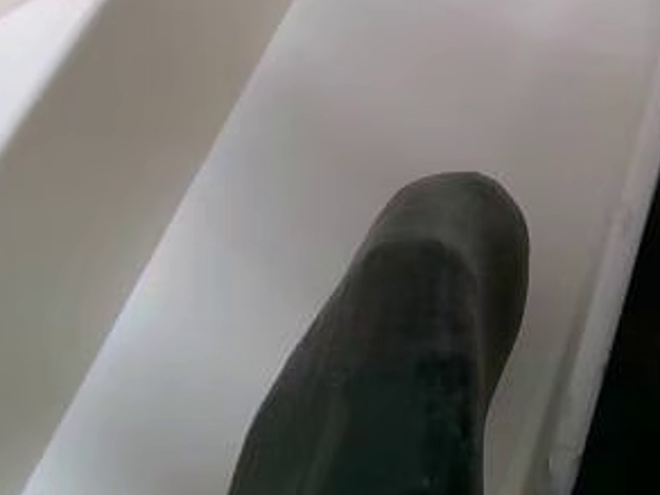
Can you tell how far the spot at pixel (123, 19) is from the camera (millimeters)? Around 113 millimeters.
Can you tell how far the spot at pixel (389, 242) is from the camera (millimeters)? Around 77 millimeters.
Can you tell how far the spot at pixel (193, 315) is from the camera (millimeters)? Around 132 millimeters.
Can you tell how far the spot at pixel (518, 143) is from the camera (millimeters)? Around 134 millimeters.
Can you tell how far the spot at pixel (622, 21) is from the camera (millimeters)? Around 140 millimeters.
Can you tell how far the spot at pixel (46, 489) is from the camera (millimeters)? Around 126 millimeters.
